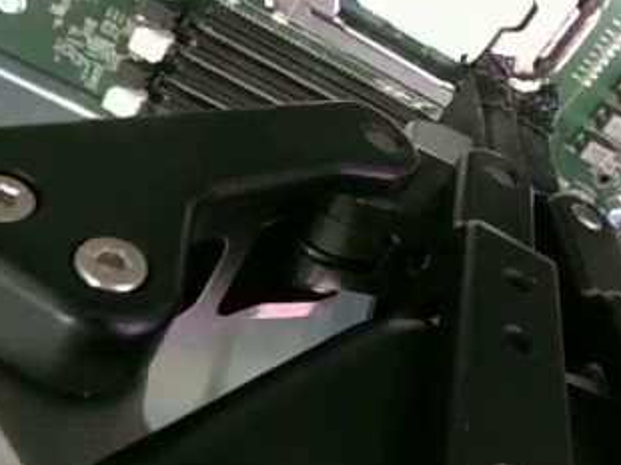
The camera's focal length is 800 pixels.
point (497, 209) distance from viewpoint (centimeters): 11
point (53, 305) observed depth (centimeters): 7
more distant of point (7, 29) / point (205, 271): point (7, 29)
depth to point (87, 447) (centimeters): 7
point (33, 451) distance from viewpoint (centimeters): 7
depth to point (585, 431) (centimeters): 8
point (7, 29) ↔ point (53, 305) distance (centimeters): 19
